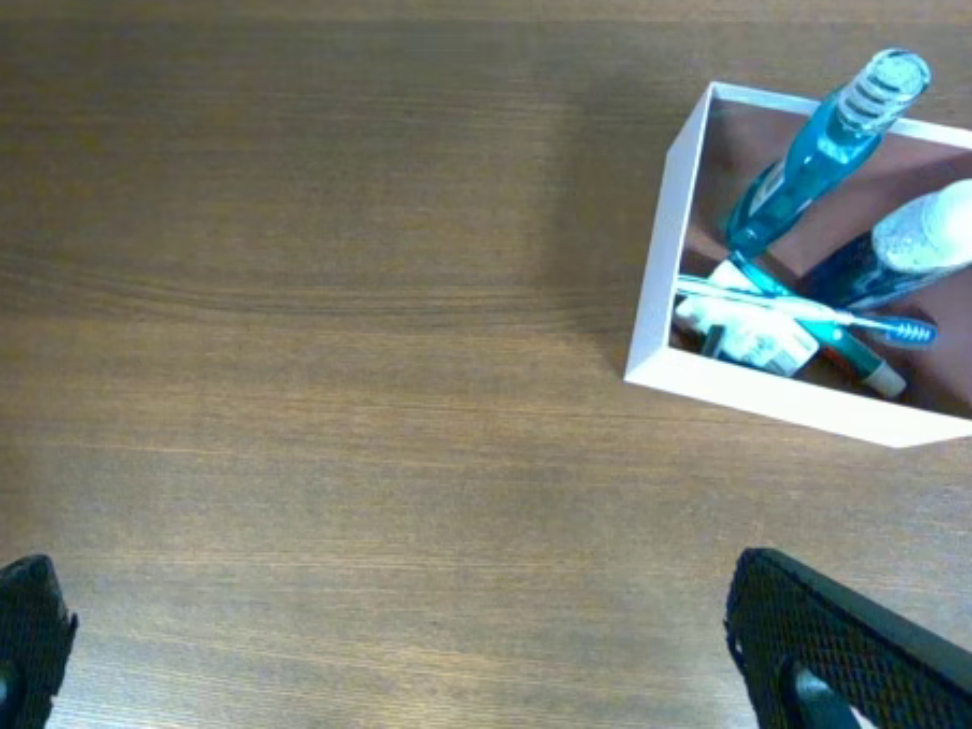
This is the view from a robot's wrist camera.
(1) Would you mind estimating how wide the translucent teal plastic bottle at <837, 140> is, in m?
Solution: 0.04 m
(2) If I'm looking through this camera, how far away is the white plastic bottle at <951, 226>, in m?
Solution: 0.39 m
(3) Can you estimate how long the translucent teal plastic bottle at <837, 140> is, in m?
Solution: 0.17 m
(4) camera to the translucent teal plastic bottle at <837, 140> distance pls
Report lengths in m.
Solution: 0.40 m
